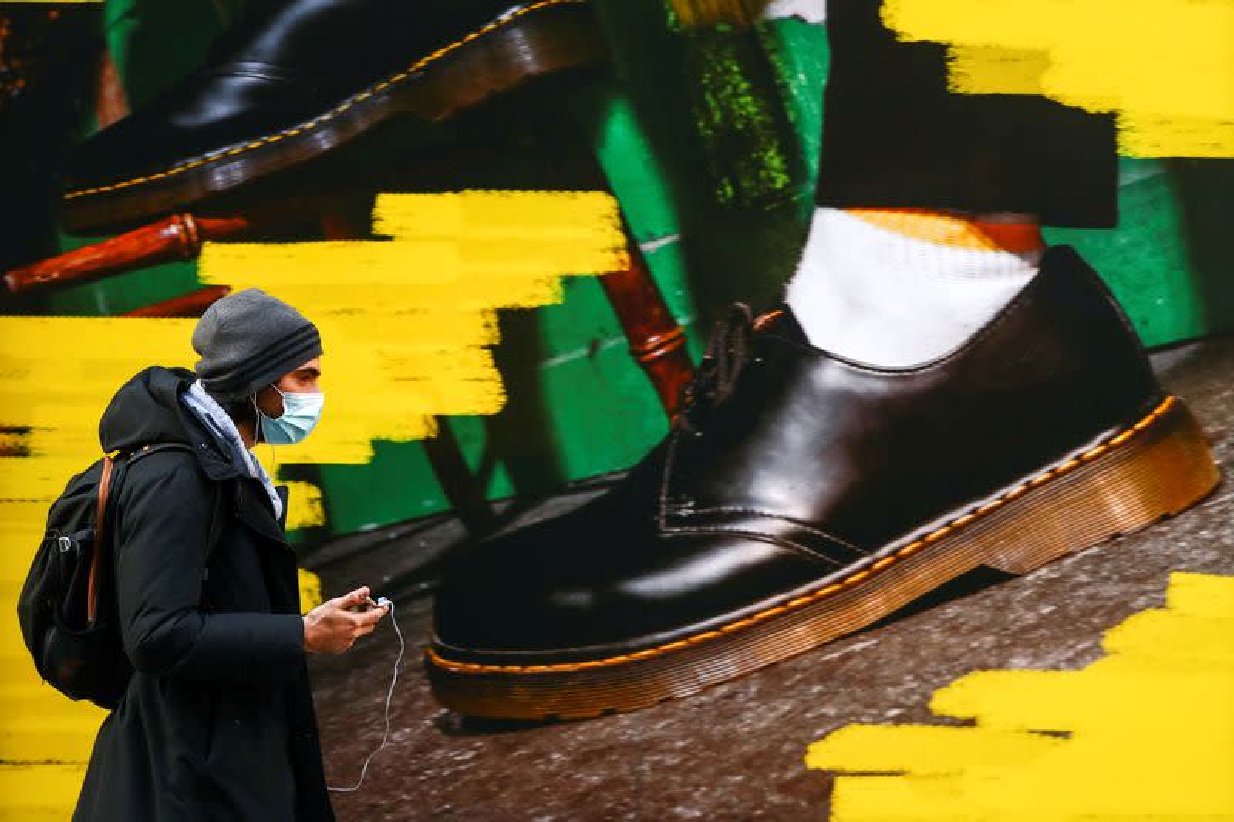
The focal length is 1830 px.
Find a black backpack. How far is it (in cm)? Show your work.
Position in the image: (82, 585)
Edge pixels: (64, 693), (107, 458)
Span in pixels = sqrt((107 - 64)**2 + (693 - 458)**2) = 239 px
True span ~ 32.2 cm
Distance from the camera = focal length * true span / span in pixels = 1830 * 32.2 / 239 = 246.6 cm
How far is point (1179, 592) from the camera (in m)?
3.14
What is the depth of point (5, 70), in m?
3.54
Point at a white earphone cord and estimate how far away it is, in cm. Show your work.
Position in the image: (387, 711)
Edge pixels: (358, 788), (394, 603)
Span in pixels = sqrt((394 - 358)**2 + (788 - 603)**2) = 188 px
True span ~ 34.2 cm
Distance from the camera = focal length * true span / span in pixels = 1830 * 34.2 / 188 = 332.9 cm
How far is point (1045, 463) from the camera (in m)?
3.20
